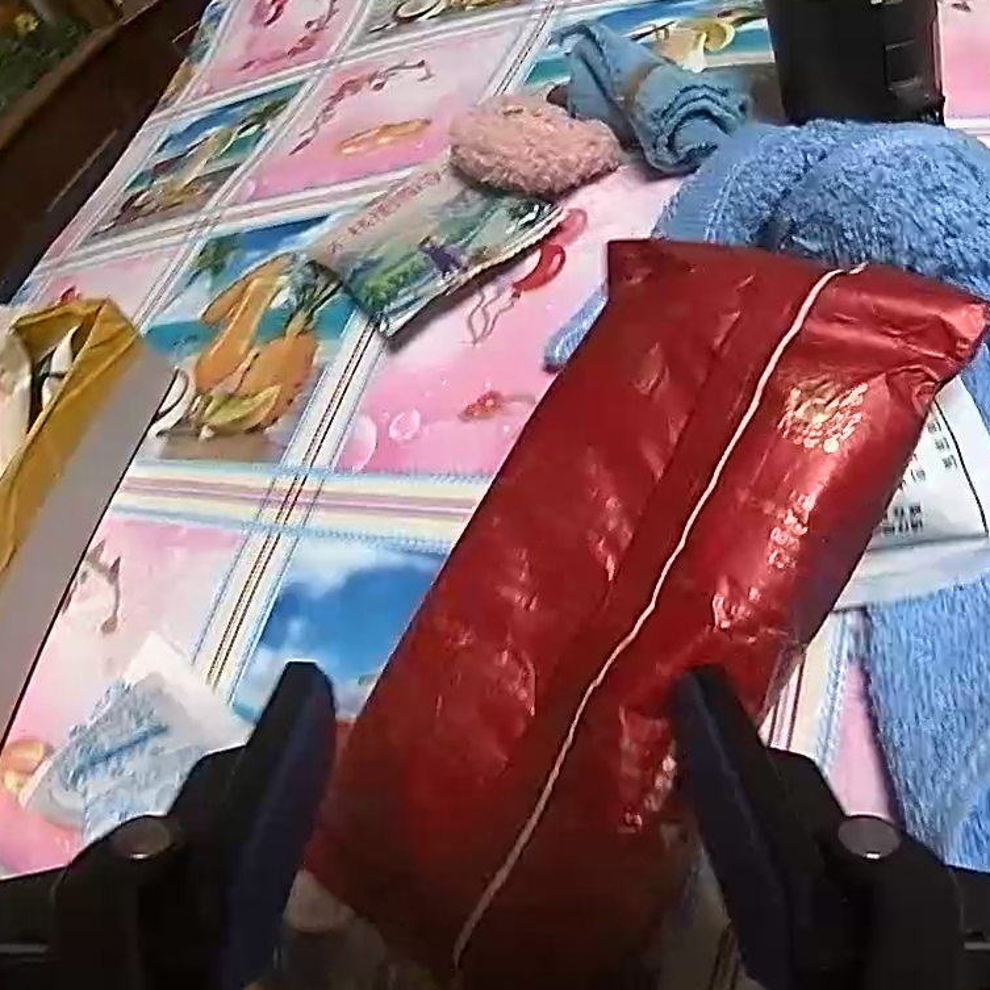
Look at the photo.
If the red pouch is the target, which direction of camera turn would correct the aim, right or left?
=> Right
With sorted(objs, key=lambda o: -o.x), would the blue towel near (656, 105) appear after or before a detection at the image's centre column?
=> Before
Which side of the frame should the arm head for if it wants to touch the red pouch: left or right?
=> Right
